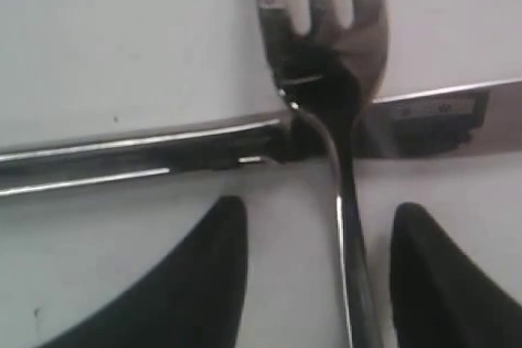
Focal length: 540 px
If the photo were rotated 180 degrees, which side of the knife at <502, 109> would the fork at <316, 51> be on, right or left? Format: JSON
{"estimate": "right"}
A gripper sweeps horizontally across the image from the right edge to the left edge. Which does it pass first, the knife at <502, 109> or the fork at <316, 51>? Format: JSON
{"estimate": "the knife"}
